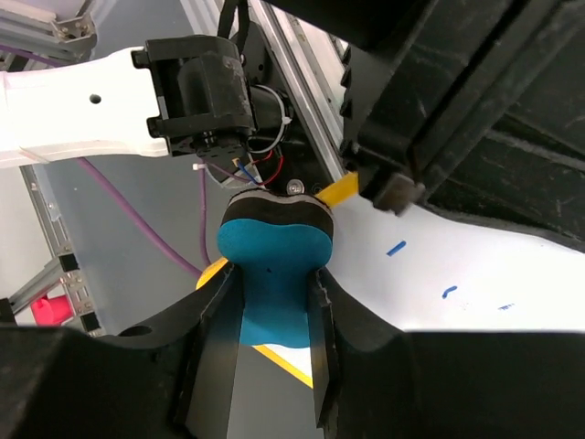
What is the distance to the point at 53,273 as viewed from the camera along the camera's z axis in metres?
0.603

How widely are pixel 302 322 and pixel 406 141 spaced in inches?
3.75

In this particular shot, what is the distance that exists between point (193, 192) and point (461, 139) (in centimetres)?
40.7

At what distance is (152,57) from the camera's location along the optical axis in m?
0.233

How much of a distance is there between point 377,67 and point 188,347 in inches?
2.57

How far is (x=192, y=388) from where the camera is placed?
0.069 metres

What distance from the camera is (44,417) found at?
0.034 metres

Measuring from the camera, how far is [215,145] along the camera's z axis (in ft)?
0.845

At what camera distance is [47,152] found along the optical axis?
0.232 metres

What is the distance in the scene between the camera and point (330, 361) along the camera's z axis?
0.067 metres

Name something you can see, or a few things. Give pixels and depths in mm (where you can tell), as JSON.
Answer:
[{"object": "blue eraser", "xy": [272, 274], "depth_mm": 130}, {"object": "white board", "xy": [475, 274]}]

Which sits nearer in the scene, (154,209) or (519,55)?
(519,55)

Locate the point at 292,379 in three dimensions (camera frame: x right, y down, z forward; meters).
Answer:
(0.000, 0.176, 0.407)

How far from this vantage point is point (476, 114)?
0.072 metres

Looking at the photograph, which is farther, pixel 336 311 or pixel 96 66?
pixel 96 66

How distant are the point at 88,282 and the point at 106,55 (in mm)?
368

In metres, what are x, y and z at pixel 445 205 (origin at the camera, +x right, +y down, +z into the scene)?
(0.040, -0.005, 0.094)

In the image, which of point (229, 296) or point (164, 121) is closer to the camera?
point (229, 296)
